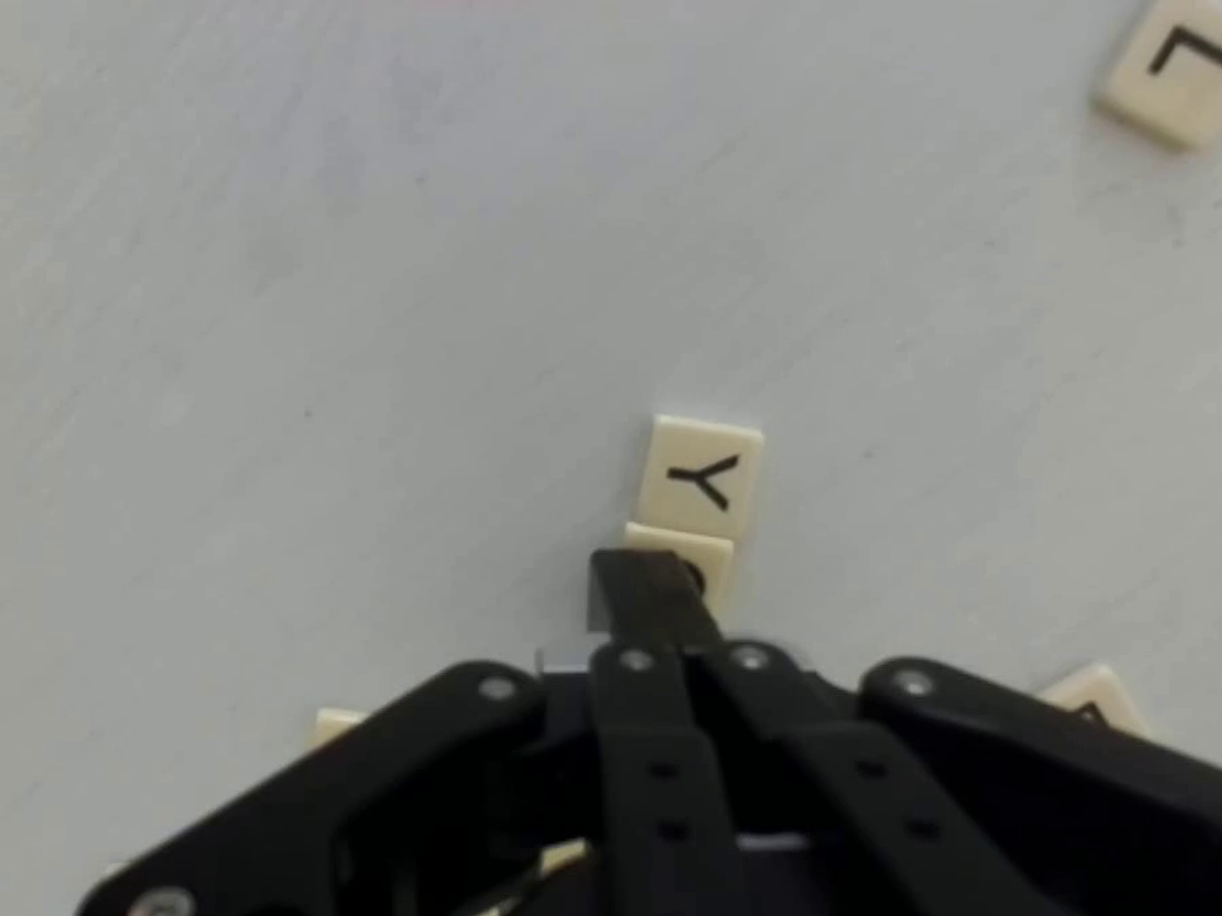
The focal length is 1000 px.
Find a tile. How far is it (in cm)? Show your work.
Position in the image: (702, 464)
Opposite edges: (689, 531), (708, 423)
Size in pixels = √((708 - 689)² + (531 - 423)²) = 110 px
True size ≈ 1.9 cm
Distance from the camera = focal length × true size / size in pixels = 1000 × 1.9 / 110 = 17.3 cm
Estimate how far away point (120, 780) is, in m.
0.189
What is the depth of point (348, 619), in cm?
18.0
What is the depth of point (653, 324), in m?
0.166
